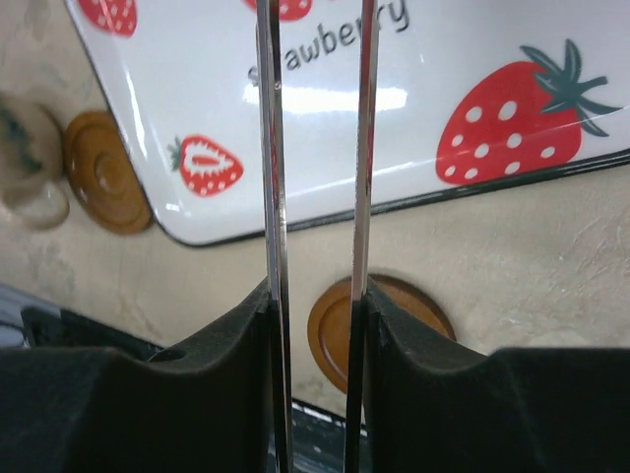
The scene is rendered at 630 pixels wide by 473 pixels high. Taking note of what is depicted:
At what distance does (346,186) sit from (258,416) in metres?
0.184

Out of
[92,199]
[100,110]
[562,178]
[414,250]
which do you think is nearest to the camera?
[562,178]

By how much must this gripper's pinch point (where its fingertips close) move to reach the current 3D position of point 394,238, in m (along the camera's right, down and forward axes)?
(0.049, -0.018, 0.105)

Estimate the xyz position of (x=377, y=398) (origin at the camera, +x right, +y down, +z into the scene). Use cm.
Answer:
(1.2, 3.4, 8.4)

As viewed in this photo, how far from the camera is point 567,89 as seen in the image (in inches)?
7.34

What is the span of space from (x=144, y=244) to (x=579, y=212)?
13.46 inches

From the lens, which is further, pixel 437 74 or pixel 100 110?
pixel 100 110

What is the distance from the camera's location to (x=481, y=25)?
0.193 metres

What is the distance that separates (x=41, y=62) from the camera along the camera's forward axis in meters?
0.334

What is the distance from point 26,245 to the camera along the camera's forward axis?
0.447m

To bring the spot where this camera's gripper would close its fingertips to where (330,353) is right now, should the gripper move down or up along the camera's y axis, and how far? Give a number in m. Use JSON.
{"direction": "down", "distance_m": 0.070}

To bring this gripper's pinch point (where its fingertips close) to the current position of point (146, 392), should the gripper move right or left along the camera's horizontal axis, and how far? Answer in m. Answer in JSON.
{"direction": "left", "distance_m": 0.017}

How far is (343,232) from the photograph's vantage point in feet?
0.882

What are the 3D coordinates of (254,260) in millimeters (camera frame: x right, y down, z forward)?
(-54, 15, 311)

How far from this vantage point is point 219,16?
249 millimetres

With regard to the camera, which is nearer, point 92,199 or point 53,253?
point 92,199

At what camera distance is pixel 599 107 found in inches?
7.23

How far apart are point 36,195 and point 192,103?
16.8 centimetres

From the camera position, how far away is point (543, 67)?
18.8 cm

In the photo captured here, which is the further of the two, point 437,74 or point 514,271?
point 514,271

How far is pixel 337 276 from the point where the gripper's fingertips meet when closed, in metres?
0.135

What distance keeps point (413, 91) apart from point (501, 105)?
4.7cm

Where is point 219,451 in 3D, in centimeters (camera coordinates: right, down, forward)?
(-1.7, 3.5, 6.3)

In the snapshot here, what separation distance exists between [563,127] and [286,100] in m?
0.159

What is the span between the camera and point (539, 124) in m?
0.196

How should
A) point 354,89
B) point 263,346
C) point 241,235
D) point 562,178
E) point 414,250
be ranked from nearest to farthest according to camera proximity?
point 263,346
point 562,178
point 354,89
point 414,250
point 241,235

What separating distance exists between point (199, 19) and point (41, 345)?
45.0cm
